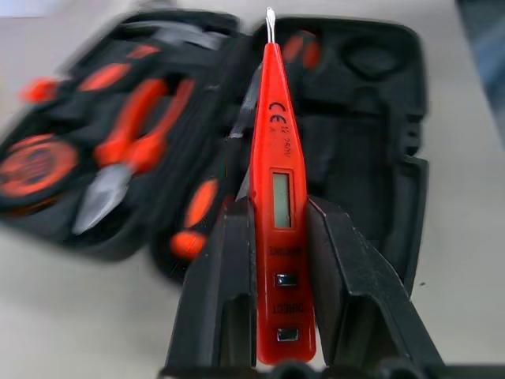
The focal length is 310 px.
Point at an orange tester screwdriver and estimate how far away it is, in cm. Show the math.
Position in the image: (278, 193)
Edge pixels: (250, 187), (305, 184)
Apparent size = √((305 − 250)² + (187 − 184)²) = 55 px
True size ≈ 1.6 cm
Distance from the camera = focal length × true size / apparent size = 310 × 1.6 / 55 = 9.0 cm
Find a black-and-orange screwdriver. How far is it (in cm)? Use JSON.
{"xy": [301, 51], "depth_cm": 25.1}
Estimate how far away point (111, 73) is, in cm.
25.9
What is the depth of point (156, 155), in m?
0.21
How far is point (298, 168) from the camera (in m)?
0.10
